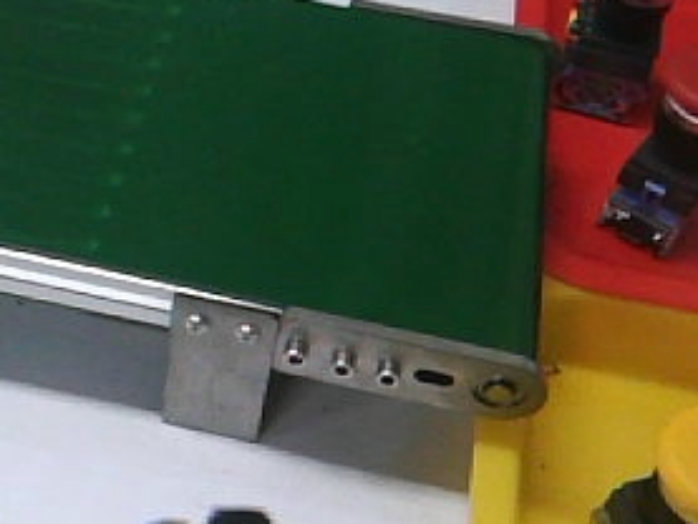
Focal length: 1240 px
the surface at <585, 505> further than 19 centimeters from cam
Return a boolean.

true

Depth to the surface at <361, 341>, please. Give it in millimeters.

~370 millimeters

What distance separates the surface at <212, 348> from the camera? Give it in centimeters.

~38.3 centimeters

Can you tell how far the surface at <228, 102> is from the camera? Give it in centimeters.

~42.4 centimeters

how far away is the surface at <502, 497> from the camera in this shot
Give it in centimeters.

~38.8 centimeters

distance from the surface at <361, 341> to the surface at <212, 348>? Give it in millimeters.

~48 millimeters

